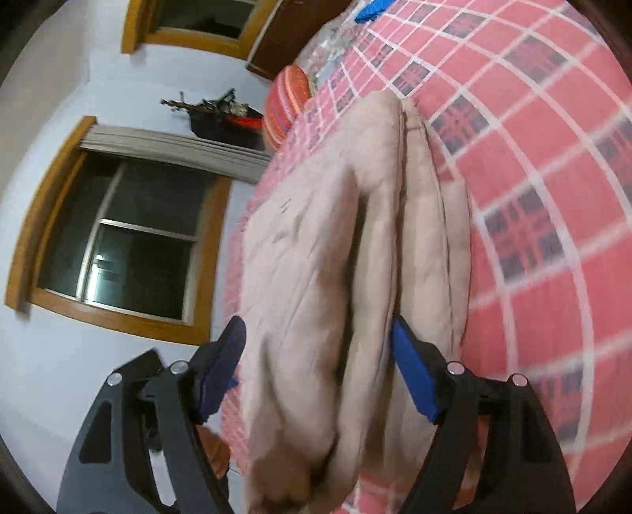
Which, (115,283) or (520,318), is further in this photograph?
(115,283)

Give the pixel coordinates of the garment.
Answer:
(316, 257)

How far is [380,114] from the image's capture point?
146mm

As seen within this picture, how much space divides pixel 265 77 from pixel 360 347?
279.6 cm

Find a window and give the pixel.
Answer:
[119,237]

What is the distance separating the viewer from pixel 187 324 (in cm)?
145.5

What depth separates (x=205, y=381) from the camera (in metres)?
0.07

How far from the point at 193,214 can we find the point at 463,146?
2002 millimetres

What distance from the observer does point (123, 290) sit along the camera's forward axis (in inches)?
52.49

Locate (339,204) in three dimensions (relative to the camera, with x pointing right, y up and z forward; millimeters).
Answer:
(11, 29, 123)

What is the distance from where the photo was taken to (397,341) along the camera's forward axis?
0.10 m

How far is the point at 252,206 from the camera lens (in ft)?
2.22

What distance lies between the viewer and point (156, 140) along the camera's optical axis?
1.56 m

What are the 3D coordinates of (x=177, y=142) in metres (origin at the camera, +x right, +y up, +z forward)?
(-1.209, 1.007, 1.658)

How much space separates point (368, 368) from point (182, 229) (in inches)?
76.59

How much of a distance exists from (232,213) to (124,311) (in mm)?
1156

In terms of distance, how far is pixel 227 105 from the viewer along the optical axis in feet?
5.99

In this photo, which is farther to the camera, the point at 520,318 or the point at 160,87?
the point at 160,87
